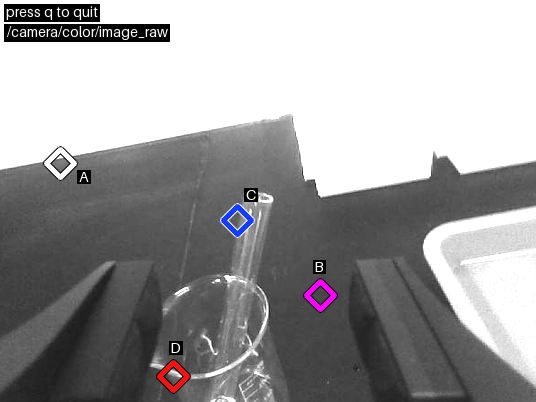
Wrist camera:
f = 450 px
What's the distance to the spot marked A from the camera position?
That's 77.2 centimeters.
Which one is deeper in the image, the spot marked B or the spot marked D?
The more distant is the spot marked B.
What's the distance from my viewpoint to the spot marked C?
Its depth is about 53.2 centimeters.
